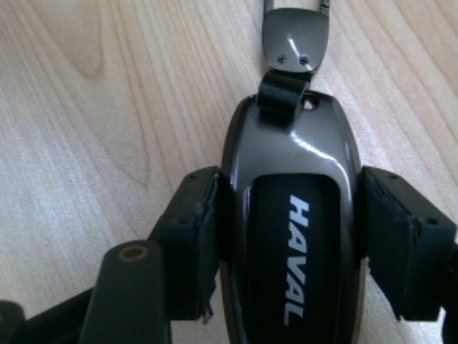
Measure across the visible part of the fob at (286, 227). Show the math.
Physical size ≈ 3.3 cm
Edge pixels: (220, 229), (355, 225)
Size in the image = sqrt((355 - 220)^2 + (229 - 225)^2) = 135 px
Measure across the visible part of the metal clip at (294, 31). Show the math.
Physical size ≈ 2.0 cm
Edge pixels: (262, 30), (326, 33)
Size in the image = sqrt((326 - 262)^2 + (33 - 30)^2) = 64 px
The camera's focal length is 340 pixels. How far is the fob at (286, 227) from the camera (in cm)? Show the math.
Depth = focal length * physical size / size in the image = 340 * 3.3 / 135 = 8.3 cm
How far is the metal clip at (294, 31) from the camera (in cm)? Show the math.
Depth = focal length * physical size / size in the image = 340 * 2.0 / 64 = 10.6 cm
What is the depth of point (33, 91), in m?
0.11
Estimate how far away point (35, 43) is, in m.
0.11
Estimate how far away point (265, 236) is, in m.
0.08
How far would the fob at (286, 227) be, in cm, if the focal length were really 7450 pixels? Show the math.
Depth = focal length * physical size / size in the image = 7450 * 3.3 / 135 = 182.1 cm
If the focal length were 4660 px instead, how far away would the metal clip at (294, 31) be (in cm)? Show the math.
Depth = focal length * physical size / size in the image = 4660 * 2.0 / 64 = 145.6 cm
